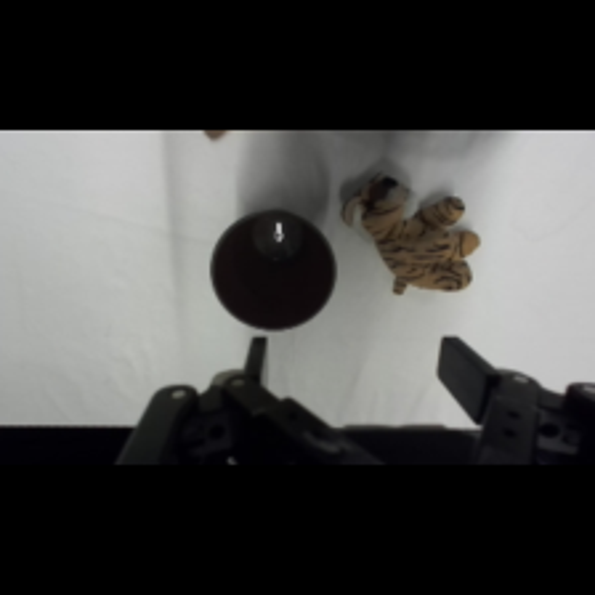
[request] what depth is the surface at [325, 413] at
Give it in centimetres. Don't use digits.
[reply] forty-six centimetres
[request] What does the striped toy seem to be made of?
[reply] Soft plush fabric.
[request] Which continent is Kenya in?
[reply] Kenya is in Africa.
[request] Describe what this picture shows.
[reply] A robot gripper reaches over a white surface holding a dark round container and a striped stuffed animal.
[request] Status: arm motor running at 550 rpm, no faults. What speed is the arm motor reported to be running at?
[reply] The arm motor is running at 550 rpm.
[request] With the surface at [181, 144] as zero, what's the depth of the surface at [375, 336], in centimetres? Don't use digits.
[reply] nine centimetres
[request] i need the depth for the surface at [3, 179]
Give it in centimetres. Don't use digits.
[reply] thirty-three centimetres
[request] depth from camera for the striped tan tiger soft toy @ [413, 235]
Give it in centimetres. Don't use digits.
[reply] thirty-two centimetres
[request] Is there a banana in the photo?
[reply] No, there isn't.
